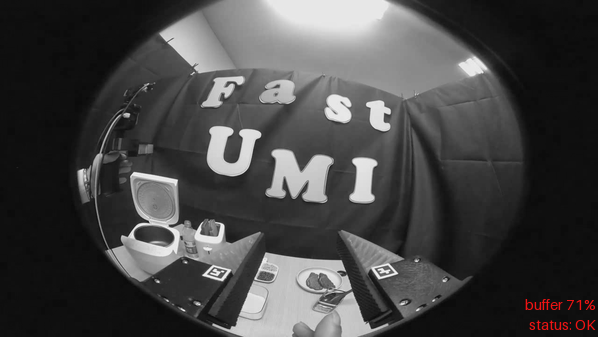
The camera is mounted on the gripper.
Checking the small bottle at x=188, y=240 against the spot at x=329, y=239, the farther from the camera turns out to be the spot at x=329, y=239.
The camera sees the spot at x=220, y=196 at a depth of 77 centimeters.
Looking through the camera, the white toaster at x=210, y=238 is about 47 centimeters away.
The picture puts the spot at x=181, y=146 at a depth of 72 centimeters.
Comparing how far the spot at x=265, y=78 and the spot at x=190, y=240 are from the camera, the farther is the spot at x=265, y=78.
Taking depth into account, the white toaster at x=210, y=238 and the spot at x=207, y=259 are 54 centimeters apart.
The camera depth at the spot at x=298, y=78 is 87 centimeters.
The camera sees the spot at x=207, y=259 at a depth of 8 centimeters.
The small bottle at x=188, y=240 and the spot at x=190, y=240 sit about 1 centimeter from each other.
